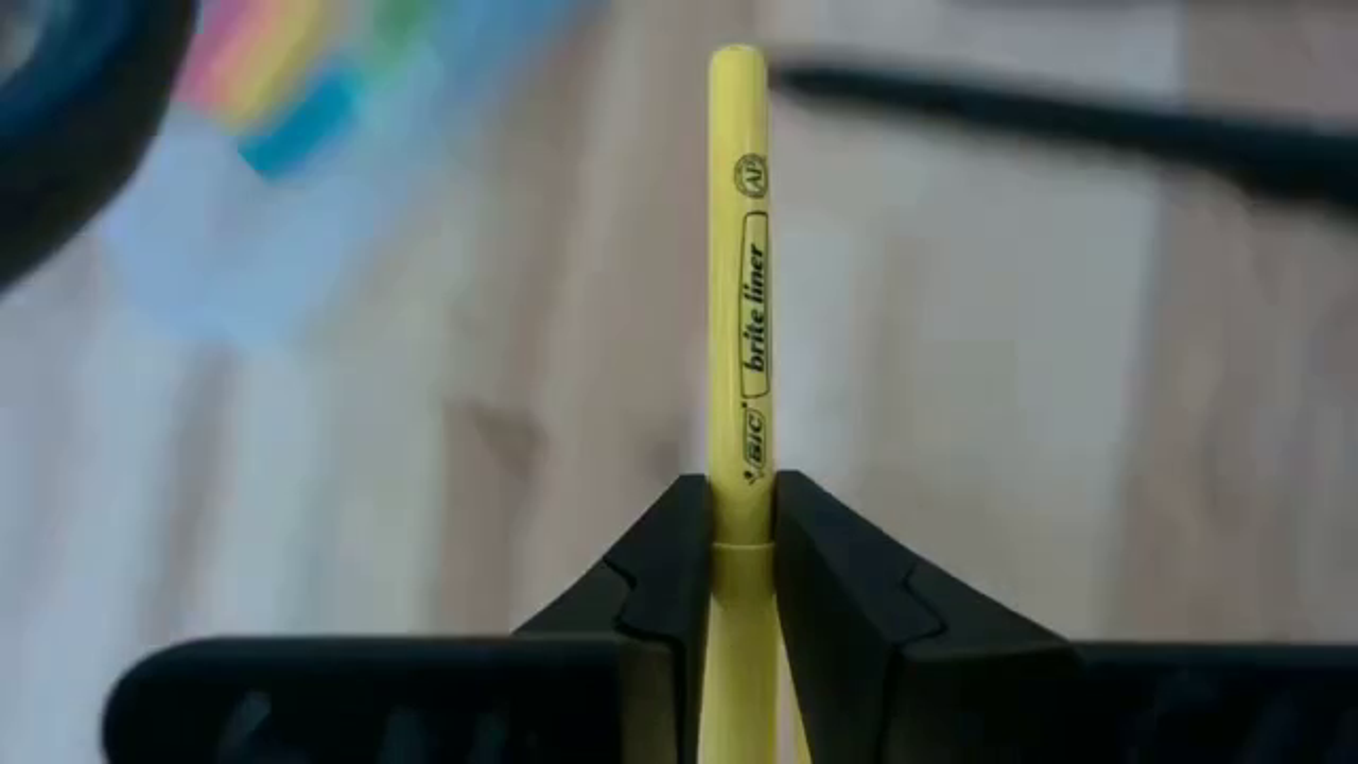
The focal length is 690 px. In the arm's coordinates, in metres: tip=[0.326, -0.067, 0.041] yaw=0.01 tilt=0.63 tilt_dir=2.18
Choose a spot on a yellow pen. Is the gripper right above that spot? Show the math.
Yellow pen: at (743, 622)
Going straight down, the gripper lands at: (747, 509)
Error right in the picture ≈ 0.003 m
Error up in the picture ≈ -0.016 m
Picture right, in the arm's axes = (cos(yaw), sin(yaw)) = (cos(0.01), sin(0.01)) = (1.000, 0.010)
Picture up, in the arm's axes = (-sin(yaw), cos(yaw)) = (-0.010, 1.000)
Move = error right × picture right + error up × picture up = 0.003 × (1.000, 0.010) + (-0.016) × (-0.010, 1.000) = (0.003, -0.016) m
Goal = tip + move = (0.326, -0.067) + (0.003, -0.016) = (0.329, -0.083) m
Distance to move = √(0.003² + (-0.016)²) = 0.016 m
Lined up (within 0.02 m)? 0.016 < 0.02, so yes
